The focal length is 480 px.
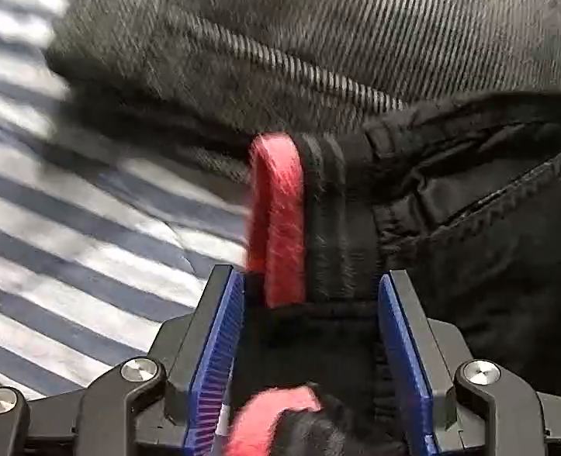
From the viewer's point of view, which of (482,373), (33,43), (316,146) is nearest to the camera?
(482,373)

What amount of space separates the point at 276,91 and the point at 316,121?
0.022m

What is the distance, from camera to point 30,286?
0.188 meters

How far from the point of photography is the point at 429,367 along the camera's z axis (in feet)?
0.269

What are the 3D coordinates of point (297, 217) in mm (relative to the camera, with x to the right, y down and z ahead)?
(6, -4, 166)

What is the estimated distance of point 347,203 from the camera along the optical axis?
6.74 inches

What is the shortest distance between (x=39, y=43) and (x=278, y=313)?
0.183 meters

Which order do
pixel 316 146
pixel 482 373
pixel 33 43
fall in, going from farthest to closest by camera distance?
pixel 33 43, pixel 316 146, pixel 482 373

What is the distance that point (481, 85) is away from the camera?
0.651ft

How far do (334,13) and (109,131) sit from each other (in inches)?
4.50

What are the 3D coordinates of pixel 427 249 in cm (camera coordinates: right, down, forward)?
(5.6, 0.9, 17.6)

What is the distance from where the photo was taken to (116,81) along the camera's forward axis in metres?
0.185

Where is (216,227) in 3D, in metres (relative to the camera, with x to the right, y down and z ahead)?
(-0.027, 0.000, 0.199)

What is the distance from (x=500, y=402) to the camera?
69 millimetres

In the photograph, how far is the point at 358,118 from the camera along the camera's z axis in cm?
19.7

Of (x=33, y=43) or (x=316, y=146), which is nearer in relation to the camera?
(x=316, y=146)

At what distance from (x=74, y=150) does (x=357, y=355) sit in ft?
0.496

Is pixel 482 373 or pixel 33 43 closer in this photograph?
pixel 482 373

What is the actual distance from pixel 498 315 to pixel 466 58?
11.6 centimetres

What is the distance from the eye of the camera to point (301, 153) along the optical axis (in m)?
0.163

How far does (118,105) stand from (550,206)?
202 millimetres

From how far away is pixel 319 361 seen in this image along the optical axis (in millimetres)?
174
